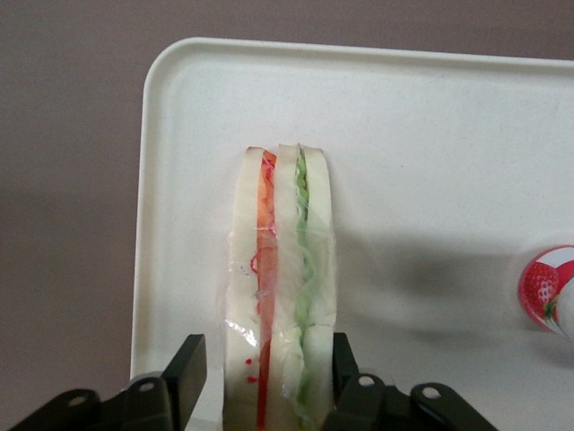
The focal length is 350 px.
The jaws are nearer to one of the sandwich at (279, 296) and the tray at (430, 134), namely the sandwich.
